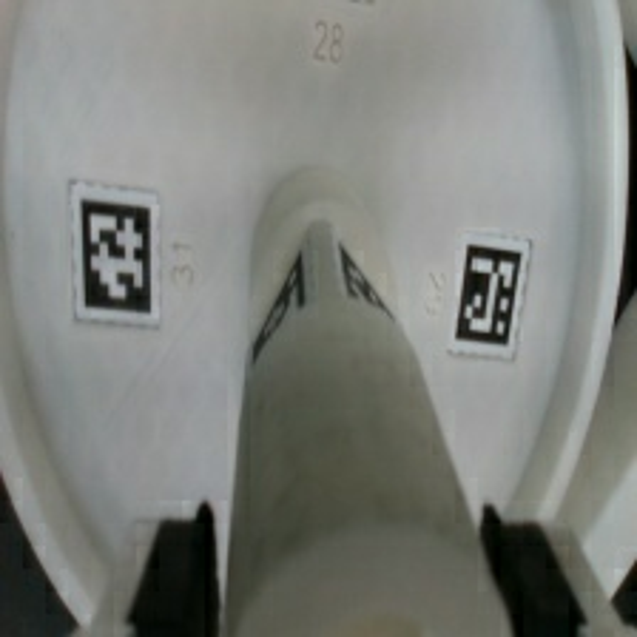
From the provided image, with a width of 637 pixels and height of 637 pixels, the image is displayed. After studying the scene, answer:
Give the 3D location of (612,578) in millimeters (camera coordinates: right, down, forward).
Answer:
(101, 52, 157)

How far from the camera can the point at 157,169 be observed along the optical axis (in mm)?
131

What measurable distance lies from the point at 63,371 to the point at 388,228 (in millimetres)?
104

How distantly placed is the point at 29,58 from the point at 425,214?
4.56 inches

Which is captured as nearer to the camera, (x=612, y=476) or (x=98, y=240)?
(x=98, y=240)

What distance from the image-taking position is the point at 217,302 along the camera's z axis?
5.55 inches

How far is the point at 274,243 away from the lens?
0.419 ft

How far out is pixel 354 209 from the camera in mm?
135

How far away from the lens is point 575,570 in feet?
0.249

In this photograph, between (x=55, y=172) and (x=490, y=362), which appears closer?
(x=55, y=172)

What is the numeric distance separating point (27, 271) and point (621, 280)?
19.4 cm

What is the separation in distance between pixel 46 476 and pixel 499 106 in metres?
0.154

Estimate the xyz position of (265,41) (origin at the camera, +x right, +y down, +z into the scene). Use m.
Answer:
(-0.016, -0.043, 0.128)

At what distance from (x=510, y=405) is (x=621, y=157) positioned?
5.6cm

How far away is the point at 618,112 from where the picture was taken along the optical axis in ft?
0.444

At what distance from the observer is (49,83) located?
0.123m

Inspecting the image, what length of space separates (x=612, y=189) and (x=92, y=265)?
160 millimetres

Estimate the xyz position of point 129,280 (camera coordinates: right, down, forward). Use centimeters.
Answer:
(-5.9, -0.6, 13.6)

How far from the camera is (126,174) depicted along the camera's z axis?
13.0cm

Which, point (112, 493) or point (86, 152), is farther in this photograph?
point (112, 493)

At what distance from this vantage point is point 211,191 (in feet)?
0.440
